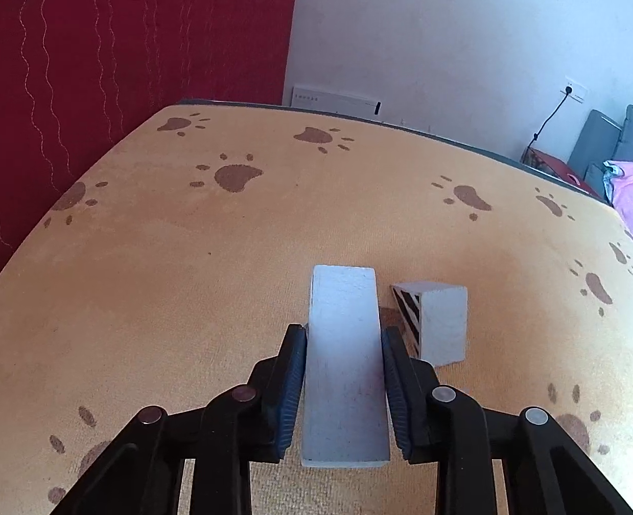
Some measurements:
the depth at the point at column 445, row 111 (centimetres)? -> Roughly 126.5cm.
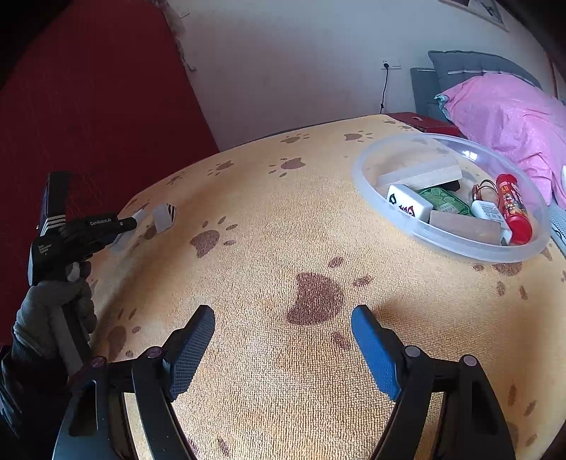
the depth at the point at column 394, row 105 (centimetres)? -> Roughly 118.5cm.
